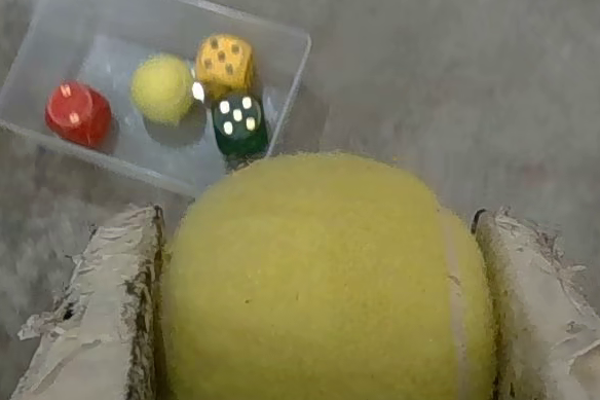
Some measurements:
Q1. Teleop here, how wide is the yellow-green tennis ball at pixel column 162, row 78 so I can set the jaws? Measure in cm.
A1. 6.1 cm

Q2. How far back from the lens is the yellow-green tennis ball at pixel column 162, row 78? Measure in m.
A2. 0.643 m

